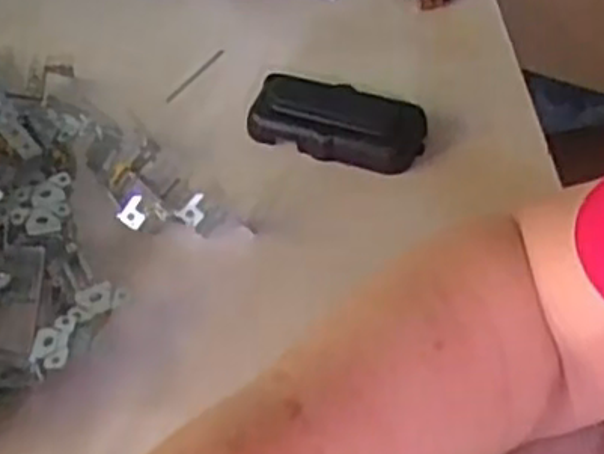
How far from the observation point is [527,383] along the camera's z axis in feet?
1.304

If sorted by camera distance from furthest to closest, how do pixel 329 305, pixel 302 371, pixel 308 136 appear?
pixel 308 136 > pixel 329 305 > pixel 302 371

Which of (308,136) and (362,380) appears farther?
(308,136)

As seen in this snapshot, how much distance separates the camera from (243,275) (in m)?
0.517

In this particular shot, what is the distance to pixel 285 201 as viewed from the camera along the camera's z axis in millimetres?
554

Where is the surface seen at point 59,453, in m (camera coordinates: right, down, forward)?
(-0.117, 0.108, 0.452)

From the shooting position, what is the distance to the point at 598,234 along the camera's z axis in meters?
0.367

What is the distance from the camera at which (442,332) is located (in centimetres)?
36.7

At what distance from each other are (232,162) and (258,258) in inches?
2.99

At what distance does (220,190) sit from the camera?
560 mm

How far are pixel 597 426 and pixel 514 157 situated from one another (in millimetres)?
183

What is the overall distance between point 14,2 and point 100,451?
38.3 centimetres

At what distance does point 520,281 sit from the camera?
385 mm

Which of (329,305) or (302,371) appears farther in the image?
(329,305)

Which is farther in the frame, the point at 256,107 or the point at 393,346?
the point at 256,107

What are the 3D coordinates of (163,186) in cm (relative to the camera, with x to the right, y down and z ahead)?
(-8.5, -2.5, 55.7)

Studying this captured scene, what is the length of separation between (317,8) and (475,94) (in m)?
0.146

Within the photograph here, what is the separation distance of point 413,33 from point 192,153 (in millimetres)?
190

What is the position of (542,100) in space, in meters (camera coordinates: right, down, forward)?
(0.280, -0.148, 1.074)

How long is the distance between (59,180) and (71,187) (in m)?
0.023

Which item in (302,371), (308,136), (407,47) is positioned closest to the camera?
(302,371)

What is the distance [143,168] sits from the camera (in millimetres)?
570

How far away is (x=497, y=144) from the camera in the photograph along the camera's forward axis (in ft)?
1.886
